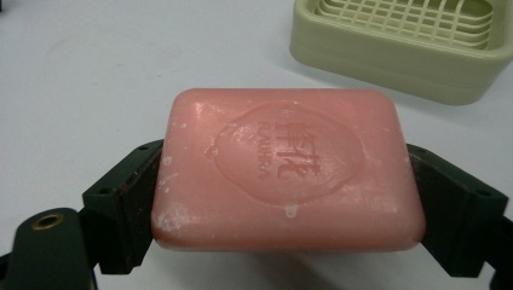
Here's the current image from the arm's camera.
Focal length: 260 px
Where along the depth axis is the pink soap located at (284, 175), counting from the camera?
Depth: 7.2 cm.

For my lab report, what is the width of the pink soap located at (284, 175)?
About 4.8 cm across.

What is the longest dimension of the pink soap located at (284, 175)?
Maybe 7.1 cm.

